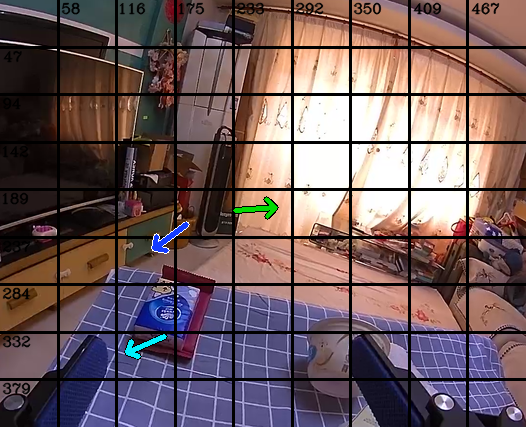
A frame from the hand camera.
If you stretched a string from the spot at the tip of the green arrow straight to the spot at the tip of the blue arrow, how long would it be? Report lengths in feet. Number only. 4.3
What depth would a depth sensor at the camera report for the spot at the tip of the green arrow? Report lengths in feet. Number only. 9.4
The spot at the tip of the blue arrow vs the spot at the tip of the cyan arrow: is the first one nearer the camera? nope
